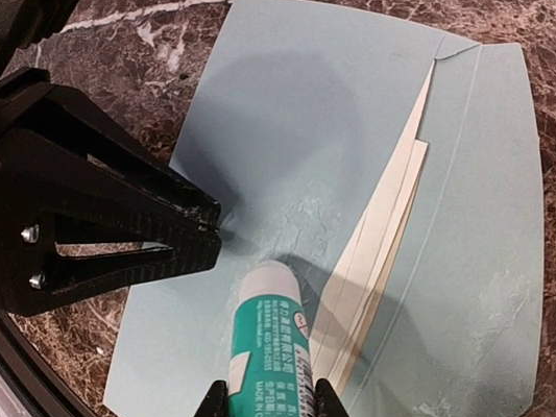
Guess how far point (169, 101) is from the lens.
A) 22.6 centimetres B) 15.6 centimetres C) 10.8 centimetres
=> B
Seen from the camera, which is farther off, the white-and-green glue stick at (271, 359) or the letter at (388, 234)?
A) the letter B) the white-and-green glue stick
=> A
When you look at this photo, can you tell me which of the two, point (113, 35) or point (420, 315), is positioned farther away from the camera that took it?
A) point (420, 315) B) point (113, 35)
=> B
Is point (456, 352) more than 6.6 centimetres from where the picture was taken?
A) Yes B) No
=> A
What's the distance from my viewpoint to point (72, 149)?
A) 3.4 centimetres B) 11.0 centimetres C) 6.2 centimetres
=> B
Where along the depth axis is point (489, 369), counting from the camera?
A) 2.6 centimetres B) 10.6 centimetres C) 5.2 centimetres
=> B
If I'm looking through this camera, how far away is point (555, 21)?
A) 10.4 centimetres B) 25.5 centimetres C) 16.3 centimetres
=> A
